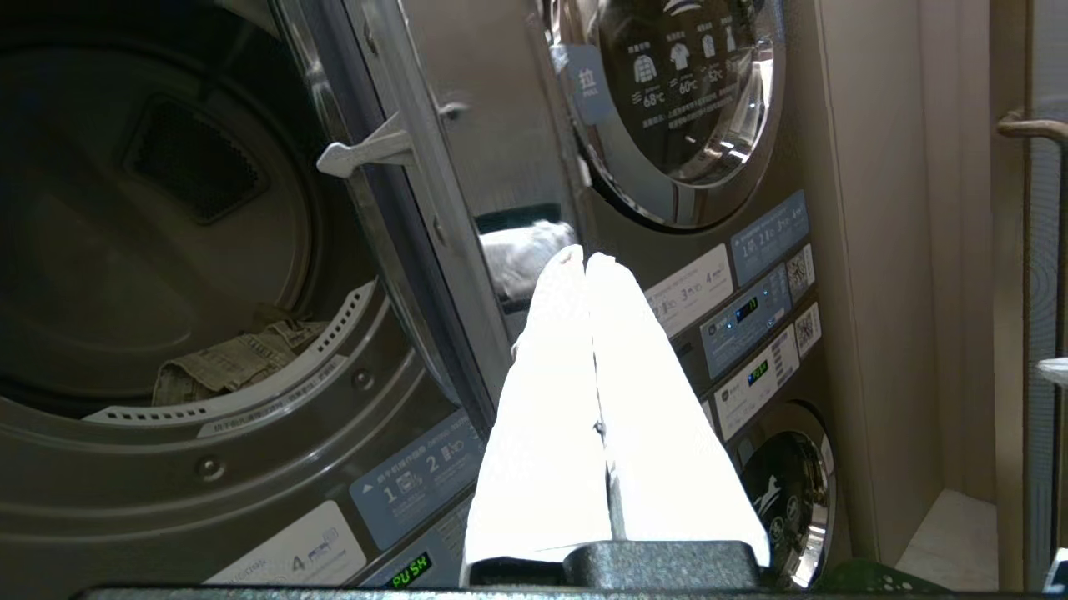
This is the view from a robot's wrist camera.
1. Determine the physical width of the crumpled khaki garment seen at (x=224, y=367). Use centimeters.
5.1 cm
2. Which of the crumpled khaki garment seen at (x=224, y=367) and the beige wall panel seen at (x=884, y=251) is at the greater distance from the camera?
The beige wall panel
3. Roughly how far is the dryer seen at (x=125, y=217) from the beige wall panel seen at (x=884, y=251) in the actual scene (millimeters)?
1419 mm
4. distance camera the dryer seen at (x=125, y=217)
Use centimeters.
48.2 cm
